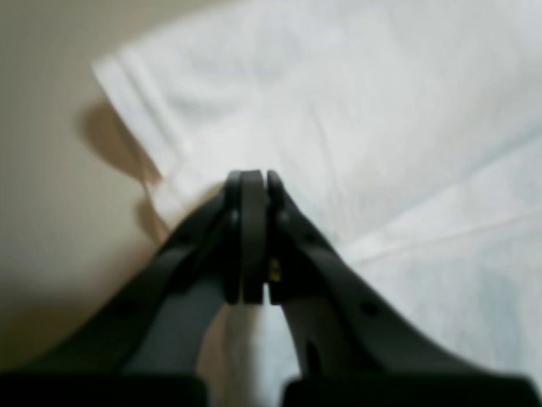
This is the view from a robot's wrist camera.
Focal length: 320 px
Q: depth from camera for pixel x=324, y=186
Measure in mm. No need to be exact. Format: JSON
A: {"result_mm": 126}
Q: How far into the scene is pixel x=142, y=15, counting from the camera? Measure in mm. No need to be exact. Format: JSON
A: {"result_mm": 131}
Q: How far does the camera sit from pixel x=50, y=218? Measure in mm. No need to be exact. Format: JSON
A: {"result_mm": 138}
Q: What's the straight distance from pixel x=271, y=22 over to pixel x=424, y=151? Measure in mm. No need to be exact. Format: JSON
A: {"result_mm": 79}
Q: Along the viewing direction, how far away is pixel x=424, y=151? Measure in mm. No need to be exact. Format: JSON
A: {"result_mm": 124}
